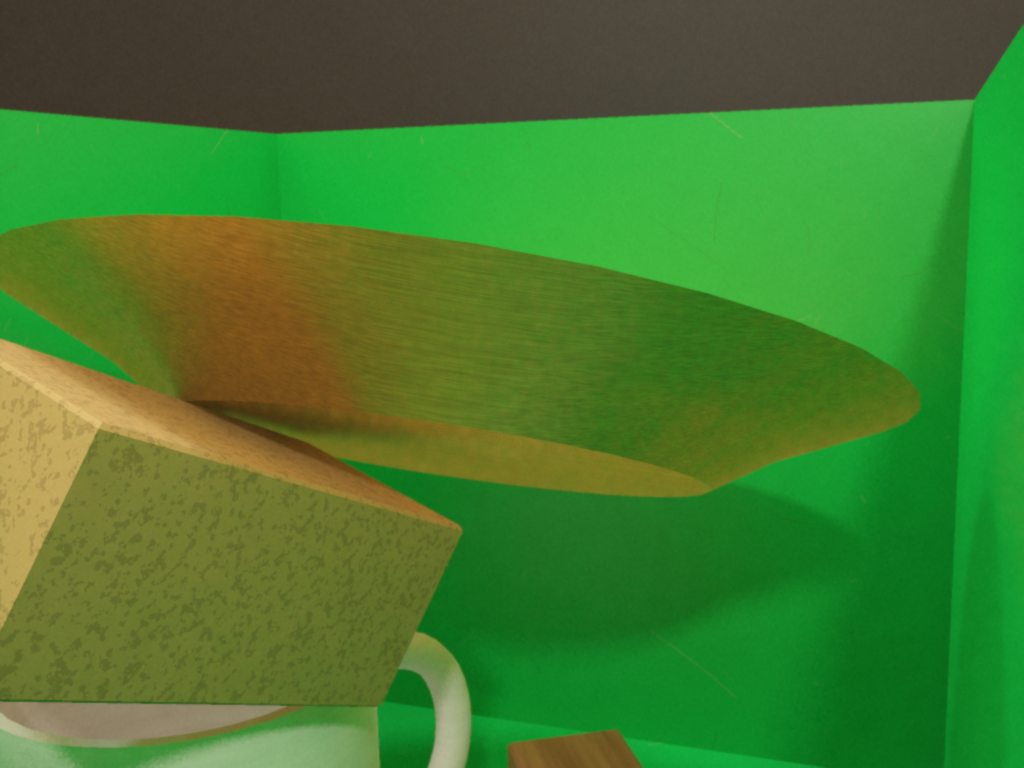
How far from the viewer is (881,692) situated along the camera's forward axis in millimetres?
358

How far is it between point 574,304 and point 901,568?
225 mm

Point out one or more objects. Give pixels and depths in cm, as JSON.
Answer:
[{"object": "plate", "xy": [452, 351], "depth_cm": 18.2}]

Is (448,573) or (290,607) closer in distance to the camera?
(290,607)

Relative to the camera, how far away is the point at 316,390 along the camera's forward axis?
0.196 m

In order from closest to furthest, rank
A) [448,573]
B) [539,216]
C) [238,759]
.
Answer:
[238,759] < [539,216] < [448,573]

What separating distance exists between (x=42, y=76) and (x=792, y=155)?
583 millimetres

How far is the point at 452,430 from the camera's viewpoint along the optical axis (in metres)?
0.205

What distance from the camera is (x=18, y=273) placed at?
0.693ft

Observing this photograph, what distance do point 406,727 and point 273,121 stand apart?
0.448 meters

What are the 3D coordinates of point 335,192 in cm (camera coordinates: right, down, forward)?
(-6.4, -6.9, 39.6)

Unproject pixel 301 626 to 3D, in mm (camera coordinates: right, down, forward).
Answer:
(-39, 44, 200)

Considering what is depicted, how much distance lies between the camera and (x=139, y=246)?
177 millimetres

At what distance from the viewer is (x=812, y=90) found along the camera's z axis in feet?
2.157

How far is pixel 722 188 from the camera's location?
1.145 feet

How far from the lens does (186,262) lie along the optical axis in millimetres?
176

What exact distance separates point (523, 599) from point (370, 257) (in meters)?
0.254

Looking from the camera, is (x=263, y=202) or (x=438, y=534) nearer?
(x=438, y=534)
